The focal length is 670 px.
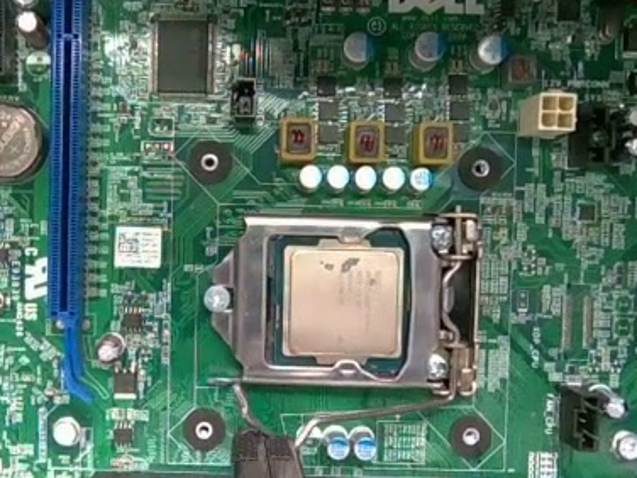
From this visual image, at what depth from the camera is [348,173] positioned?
183 millimetres

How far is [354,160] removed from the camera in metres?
0.18

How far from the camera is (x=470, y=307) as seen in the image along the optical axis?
191 millimetres

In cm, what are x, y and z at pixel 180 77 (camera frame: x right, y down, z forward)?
(-3.8, -4.5, 18.3)

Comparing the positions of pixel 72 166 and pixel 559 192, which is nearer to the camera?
pixel 72 166

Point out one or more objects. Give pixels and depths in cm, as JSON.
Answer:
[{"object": "small square silver-grey cpu", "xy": [344, 302], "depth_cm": 18.3}, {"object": "green motherboard", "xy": [132, 168], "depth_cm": 18.3}]

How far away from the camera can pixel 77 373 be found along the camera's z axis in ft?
0.56

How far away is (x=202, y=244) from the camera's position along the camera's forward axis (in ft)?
0.61

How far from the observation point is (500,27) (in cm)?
19.2

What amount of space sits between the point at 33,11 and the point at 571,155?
5.96 inches

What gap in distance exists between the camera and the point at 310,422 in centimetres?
18.9

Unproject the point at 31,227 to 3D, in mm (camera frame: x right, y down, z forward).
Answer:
(-80, -3, 180)

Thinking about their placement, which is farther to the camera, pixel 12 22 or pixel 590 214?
pixel 590 214

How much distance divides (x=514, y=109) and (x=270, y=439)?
0.366 feet

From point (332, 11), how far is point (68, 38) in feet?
0.24

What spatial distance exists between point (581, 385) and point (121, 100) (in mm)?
151

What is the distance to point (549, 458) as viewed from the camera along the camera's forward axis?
19.7cm
